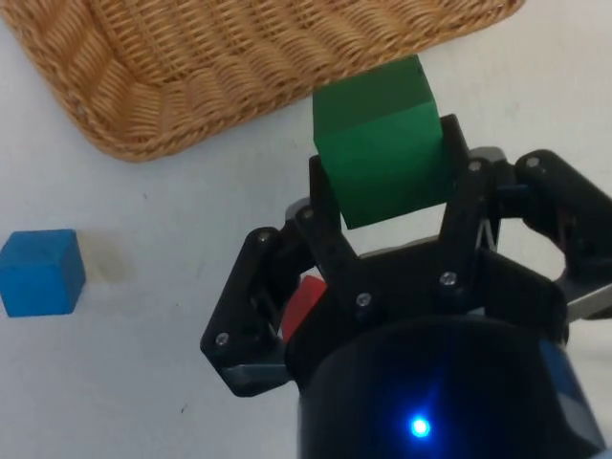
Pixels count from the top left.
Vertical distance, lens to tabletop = 0.42 m
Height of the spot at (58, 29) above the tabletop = 0.05 m
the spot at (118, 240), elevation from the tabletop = 0.00 m
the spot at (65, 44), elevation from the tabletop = 0.05 m
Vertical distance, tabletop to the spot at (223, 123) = 0.07 m
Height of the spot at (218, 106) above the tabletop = 0.06 m
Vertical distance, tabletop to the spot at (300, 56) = 0.04 m
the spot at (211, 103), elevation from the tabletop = 0.06 m
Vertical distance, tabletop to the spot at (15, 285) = 0.05 m
